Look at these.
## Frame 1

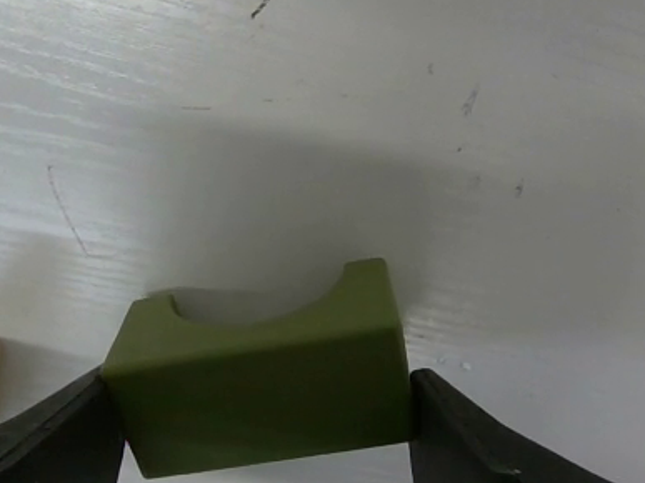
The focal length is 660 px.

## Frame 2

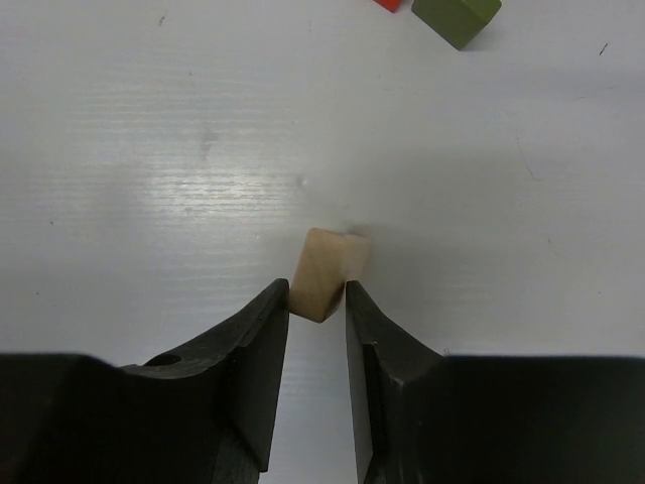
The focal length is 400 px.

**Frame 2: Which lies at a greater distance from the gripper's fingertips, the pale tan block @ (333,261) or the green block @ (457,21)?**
The green block

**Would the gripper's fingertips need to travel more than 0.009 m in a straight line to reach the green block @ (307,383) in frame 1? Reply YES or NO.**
YES

